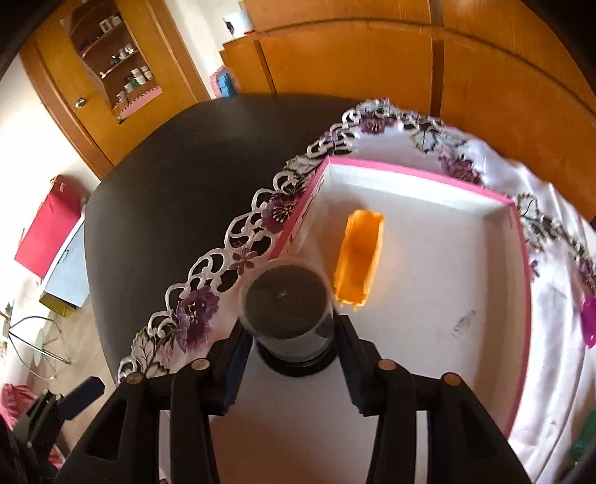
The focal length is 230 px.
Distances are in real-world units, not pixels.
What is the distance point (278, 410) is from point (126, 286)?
0.234 m

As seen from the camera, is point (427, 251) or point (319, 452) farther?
point (427, 251)

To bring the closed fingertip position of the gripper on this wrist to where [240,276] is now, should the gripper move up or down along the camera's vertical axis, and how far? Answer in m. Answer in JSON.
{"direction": "up", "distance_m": 0.023}

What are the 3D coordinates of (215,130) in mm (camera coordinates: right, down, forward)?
(-160, -265, 396)

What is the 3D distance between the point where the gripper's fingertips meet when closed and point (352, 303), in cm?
4.6

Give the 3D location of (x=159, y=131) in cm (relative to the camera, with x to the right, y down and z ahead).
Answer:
(-42.1, -40.9, 55.1)

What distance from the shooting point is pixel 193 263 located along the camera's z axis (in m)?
0.219

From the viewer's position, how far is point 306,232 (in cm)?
19.2

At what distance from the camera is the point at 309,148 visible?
0.875 feet

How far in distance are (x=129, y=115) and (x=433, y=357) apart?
6.426ft

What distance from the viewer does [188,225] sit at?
254mm

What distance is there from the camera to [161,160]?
39.8 centimetres

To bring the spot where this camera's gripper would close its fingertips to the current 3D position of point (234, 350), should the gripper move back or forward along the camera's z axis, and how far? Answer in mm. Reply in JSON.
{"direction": "back", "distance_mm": 48}

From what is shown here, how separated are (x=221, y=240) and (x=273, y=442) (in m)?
0.188

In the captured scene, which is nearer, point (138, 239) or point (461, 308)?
point (461, 308)

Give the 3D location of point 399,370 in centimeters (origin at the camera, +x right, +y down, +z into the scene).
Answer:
(3.7, 3.8, 6.6)

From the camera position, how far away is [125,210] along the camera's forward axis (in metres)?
0.333

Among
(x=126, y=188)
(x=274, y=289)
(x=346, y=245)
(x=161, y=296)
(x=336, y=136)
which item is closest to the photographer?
(x=274, y=289)

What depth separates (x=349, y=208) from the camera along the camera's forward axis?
197 millimetres

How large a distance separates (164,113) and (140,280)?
1.713 meters

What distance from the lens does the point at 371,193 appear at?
0.200 metres

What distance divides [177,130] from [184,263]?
1.575ft

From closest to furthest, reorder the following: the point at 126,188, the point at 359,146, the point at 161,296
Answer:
the point at 161,296, the point at 359,146, the point at 126,188

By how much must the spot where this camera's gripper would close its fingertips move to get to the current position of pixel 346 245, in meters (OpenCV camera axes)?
(0.036, -0.046, 0.024)

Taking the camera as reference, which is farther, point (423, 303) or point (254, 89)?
point (254, 89)

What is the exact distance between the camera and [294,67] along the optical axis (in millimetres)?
368

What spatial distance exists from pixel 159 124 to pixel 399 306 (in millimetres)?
1885
